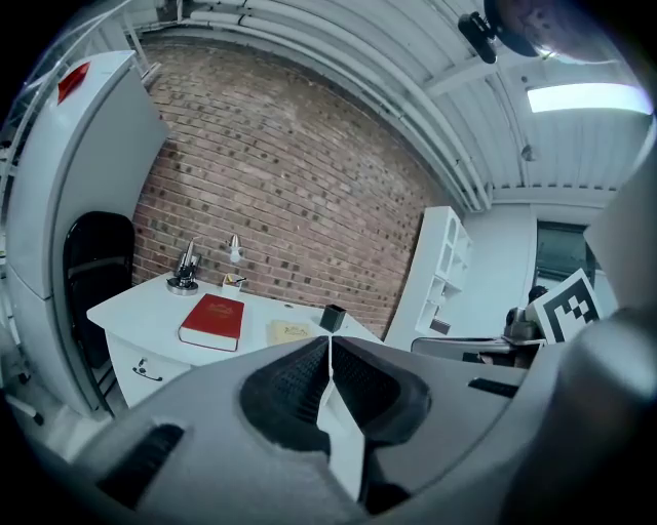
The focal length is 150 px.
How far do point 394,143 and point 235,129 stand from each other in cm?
132.2

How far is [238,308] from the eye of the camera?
535 mm

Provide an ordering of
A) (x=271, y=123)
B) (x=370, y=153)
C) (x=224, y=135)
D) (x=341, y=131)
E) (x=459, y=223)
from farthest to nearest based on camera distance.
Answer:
(x=459, y=223) → (x=370, y=153) → (x=341, y=131) → (x=271, y=123) → (x=224, y=135)

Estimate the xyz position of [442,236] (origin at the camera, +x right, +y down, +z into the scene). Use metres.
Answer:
(0.995, -0.225, 1.161)

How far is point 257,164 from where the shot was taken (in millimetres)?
767

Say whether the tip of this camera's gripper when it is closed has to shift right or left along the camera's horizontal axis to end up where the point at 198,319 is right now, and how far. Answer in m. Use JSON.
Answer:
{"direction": "left", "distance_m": 0.392}

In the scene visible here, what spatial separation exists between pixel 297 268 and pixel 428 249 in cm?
115.1

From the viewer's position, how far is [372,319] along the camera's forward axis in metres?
1.335

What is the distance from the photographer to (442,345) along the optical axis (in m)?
0.110

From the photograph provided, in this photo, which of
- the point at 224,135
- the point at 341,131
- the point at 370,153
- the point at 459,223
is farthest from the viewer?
the point at 459,223

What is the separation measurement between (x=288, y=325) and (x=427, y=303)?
1.282 metres

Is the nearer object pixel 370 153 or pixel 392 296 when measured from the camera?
pixel 370 153

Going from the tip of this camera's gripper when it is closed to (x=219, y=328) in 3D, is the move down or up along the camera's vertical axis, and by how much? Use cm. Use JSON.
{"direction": "down", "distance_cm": 13.9}

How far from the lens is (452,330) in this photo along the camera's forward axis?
1426 mm

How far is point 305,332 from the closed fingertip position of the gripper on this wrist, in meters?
0.498

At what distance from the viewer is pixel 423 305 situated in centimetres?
116.4

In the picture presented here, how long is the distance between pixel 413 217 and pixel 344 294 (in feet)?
3.354

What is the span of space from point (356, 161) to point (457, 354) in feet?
4.153

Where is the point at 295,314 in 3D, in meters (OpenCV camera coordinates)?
(-0.183, 0.287, 0.813)

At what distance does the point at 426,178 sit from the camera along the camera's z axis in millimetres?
1437

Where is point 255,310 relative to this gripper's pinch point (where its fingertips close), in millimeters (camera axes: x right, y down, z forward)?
(-360, 177, 573)

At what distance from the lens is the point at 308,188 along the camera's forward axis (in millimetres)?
923

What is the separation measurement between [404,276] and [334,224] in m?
0.926

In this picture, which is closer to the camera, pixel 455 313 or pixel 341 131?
pixel 341 131

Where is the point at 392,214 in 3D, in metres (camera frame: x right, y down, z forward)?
(0.557, -0.414, 1.261)

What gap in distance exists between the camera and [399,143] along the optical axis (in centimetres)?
120.6

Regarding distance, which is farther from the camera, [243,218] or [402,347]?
[402,347]
